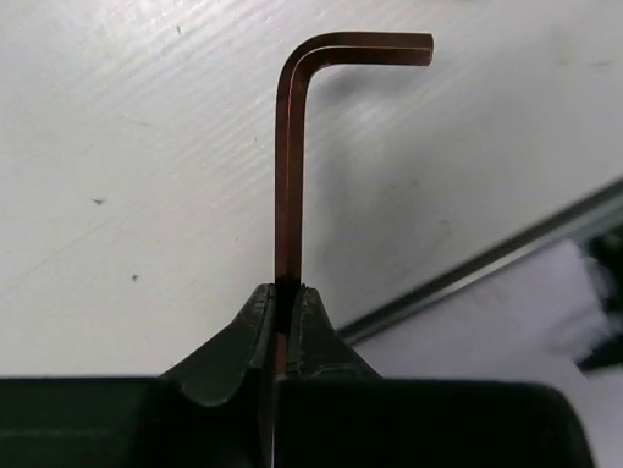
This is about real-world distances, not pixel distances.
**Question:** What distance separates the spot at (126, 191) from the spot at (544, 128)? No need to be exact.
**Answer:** Roughly 6 inches.

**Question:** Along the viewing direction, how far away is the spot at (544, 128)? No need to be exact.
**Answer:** I'd say 7 inches.

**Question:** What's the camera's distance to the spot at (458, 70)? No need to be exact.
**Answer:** It's about 7 inches away.

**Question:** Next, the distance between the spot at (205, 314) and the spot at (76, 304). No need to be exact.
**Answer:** Close to 2 inches.

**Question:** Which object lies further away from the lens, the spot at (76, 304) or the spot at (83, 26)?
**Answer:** The spot at (76, 304) is more distant.

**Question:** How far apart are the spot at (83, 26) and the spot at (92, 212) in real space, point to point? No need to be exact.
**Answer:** Straight line: 3 inches.

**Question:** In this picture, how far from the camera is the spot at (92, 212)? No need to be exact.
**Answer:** Its depth is about 7 inches.

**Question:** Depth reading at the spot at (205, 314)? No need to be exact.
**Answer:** Its depth is about 8 inches.

